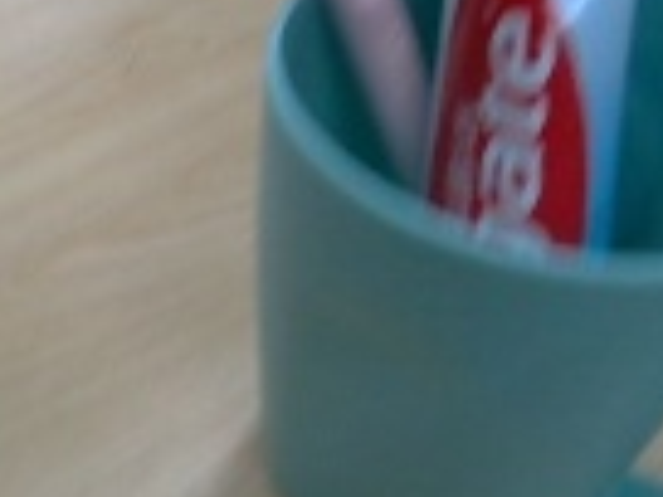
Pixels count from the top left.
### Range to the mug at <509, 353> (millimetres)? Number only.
153

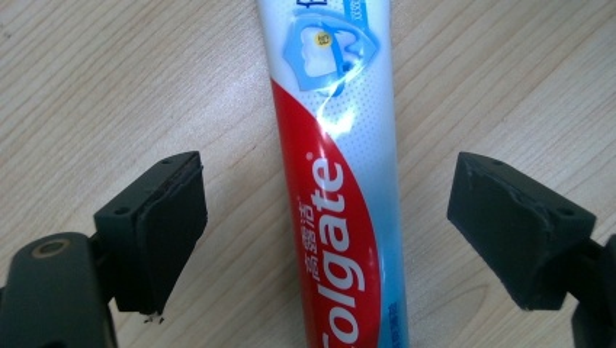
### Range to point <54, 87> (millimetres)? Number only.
123

